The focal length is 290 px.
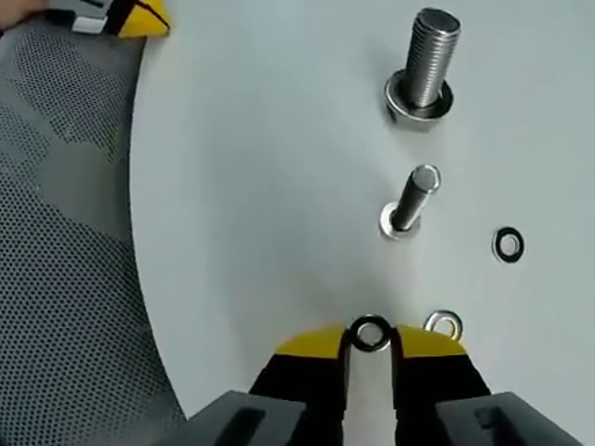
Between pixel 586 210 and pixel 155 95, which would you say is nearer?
pixel 586 210

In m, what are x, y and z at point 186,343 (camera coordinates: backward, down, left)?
(-0.147, 0.069, 0.067)

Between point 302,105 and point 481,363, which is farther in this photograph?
point 302,105

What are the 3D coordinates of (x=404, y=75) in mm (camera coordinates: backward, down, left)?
(-120, -73, -50)

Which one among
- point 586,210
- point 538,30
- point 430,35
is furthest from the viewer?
point 538,30

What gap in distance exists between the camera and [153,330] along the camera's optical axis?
0.503ft

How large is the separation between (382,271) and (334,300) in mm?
27

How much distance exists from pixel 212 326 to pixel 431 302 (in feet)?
0.38

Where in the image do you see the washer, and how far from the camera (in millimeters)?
(372, 335), 127 millimeters

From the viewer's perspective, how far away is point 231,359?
5.49 inches

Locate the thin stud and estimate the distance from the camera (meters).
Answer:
[411, 198], 0.091 meters

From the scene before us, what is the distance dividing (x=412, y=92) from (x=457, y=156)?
4.4 cm

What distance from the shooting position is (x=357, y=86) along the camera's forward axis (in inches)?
6.22

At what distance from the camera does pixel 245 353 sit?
13.9 centimetres

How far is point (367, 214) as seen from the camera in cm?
14.0

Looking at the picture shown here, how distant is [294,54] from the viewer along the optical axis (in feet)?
0.57

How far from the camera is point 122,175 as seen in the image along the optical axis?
18.8 cm

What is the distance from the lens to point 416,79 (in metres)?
0.11

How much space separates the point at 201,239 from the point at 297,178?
0.07m
